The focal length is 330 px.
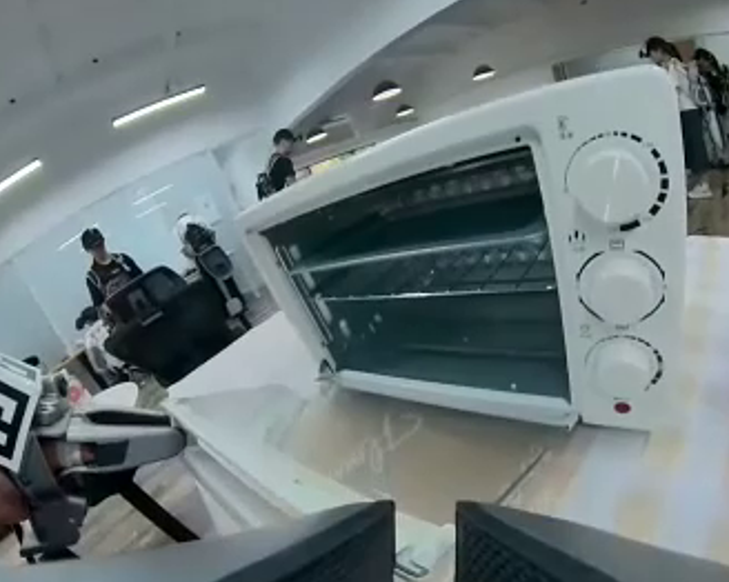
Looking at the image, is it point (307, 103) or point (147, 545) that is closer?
point (147, 545)

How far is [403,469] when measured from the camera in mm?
302

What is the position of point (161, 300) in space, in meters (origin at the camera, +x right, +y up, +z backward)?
(-0.820, -0.022, -1.300)

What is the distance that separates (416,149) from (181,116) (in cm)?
615.6

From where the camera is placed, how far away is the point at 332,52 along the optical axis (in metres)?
3.675

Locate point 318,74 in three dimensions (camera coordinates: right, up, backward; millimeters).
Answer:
(-653, 2748, -4040)

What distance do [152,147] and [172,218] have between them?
3.730ft

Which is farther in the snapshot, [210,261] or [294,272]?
[210,261]

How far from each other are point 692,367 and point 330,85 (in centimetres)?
469.0

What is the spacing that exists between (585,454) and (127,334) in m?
1.521

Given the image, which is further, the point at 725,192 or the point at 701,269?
the point at 725,192

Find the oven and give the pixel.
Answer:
(436, 300)

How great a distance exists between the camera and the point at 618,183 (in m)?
0.129

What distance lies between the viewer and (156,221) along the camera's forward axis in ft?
16.496

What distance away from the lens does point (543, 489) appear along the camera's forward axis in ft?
0.703

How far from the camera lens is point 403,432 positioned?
35.1cm

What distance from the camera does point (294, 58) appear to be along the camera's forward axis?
420.5 cm

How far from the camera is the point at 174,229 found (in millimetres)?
5160
